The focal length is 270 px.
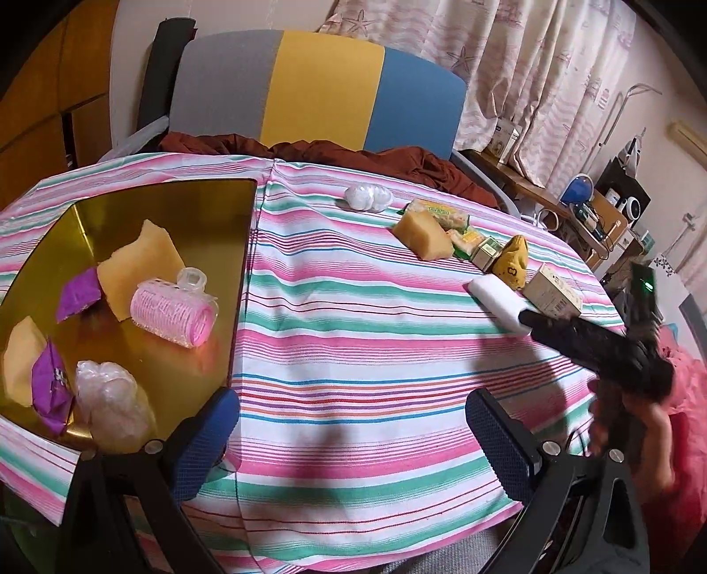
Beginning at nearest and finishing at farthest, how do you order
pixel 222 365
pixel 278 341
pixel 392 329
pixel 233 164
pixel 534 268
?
1. pixel 222 365
2. pixel 278 341
3. pixel 392 329
4. pixel 233 164
5. pixel 534 268

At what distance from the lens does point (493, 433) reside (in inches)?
3.22

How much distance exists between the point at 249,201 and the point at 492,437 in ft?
1.007

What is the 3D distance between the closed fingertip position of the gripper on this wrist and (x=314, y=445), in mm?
68

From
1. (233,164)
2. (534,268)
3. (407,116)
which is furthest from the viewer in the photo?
(407,116)

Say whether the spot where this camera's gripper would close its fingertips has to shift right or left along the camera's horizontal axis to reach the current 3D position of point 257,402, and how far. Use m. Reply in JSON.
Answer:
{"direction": "left", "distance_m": 0.064}

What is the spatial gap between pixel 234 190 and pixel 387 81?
871 millimetres

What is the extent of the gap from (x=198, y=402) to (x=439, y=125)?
1162mm

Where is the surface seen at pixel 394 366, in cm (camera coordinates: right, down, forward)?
(3.5, 4.7, 21.7)

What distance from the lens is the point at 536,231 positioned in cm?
59.4

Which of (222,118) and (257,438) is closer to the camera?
(257,438)

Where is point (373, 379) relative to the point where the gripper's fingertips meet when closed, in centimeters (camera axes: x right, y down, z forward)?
(1.7, 2.0, 7.3)

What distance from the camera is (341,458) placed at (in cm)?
16.0

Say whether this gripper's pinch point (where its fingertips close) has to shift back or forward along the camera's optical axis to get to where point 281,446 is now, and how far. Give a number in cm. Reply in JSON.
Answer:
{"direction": "forward", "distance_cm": 2.6}

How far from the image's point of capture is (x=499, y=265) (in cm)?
34.8

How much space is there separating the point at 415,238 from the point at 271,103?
0.809 metres

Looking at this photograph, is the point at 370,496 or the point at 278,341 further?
the point at 278,341

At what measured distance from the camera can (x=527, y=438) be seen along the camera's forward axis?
69 millimetres

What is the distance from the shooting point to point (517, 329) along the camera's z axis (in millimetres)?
278

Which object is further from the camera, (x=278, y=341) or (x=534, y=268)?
(x=534, y=268)

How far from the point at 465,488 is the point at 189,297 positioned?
9.85 inches

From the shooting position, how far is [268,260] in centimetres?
25.9

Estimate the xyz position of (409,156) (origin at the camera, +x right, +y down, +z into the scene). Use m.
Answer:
(0.151, -0.395, 0.613)

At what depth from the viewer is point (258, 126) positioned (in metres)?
0.757

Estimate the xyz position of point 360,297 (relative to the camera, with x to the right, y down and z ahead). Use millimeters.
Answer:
(9, -10, 256)

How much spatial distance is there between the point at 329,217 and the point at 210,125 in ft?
2.654

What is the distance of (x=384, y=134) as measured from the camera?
2.812ft
